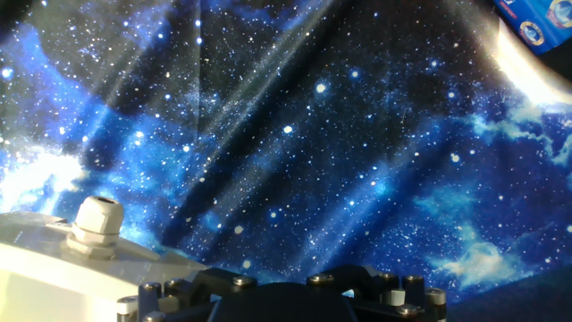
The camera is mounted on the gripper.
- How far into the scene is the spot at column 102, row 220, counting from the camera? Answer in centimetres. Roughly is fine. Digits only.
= 24
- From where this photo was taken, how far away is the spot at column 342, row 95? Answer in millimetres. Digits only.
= 420
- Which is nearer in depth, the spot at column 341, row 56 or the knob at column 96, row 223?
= knob at column 96, row 223
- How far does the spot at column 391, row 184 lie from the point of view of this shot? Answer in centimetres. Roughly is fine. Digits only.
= 42
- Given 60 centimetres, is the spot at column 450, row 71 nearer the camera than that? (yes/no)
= yes
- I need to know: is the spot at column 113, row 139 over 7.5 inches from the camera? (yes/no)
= yes
